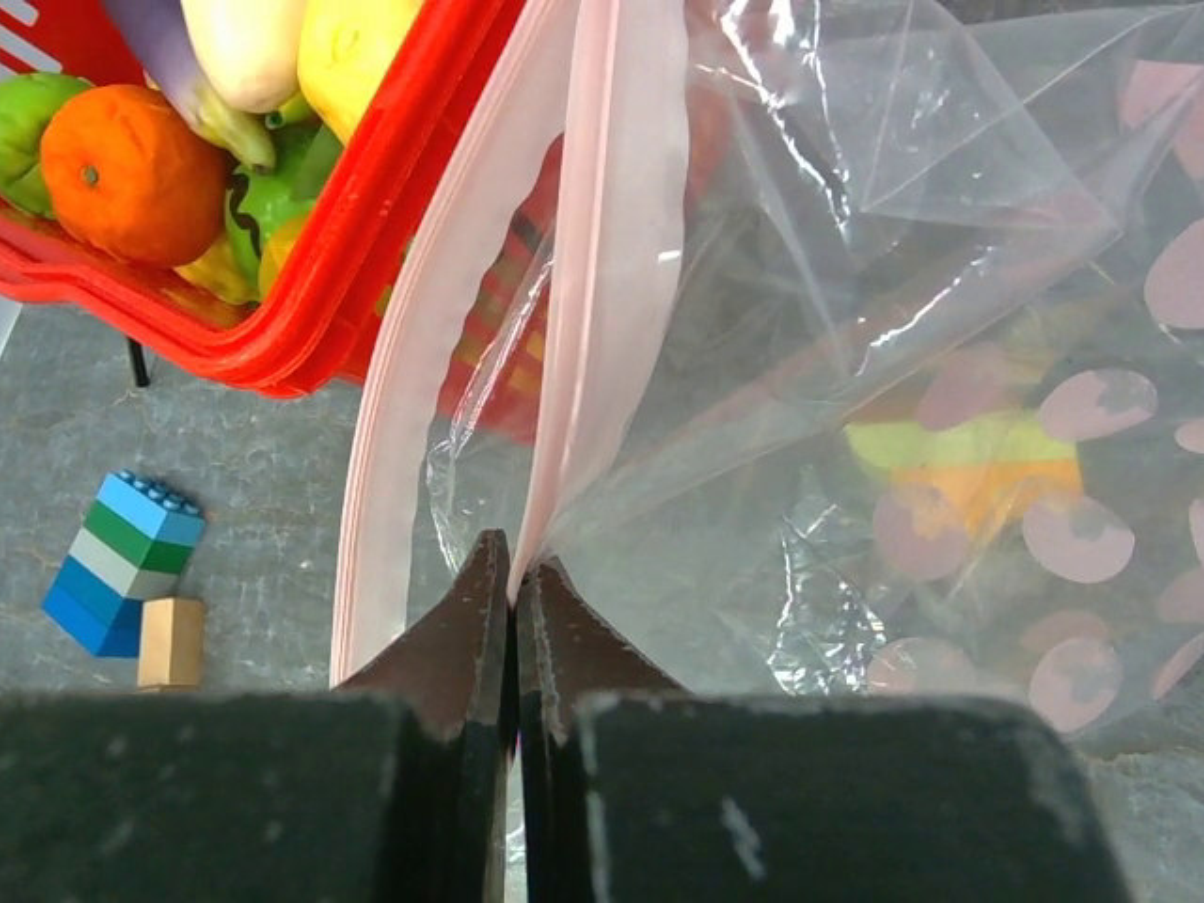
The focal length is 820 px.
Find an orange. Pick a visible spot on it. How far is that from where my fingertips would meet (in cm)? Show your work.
Where the fingertips would meet: pixel (514, 546), depth ≈ 15.0 cm
Orange: pixel (136, 177), depth ≈ 31.0 cm
Ahead = object depth - fingertip depth = 31.0 - 15.0 = 16.0 cm
Right of the fingertips ≈ -14.6 cm
Down from the fingertips ≈ -12.3 cm
Total distance = √(ahead² + right² + down²) = √(16.0² + (-14.6)² + (-12.3)²) = 24.9 cm
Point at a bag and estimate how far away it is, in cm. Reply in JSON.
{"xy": [911, 452], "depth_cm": 30.9}
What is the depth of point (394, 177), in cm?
19.5
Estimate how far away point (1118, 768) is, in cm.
29.3
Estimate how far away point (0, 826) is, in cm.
3.1
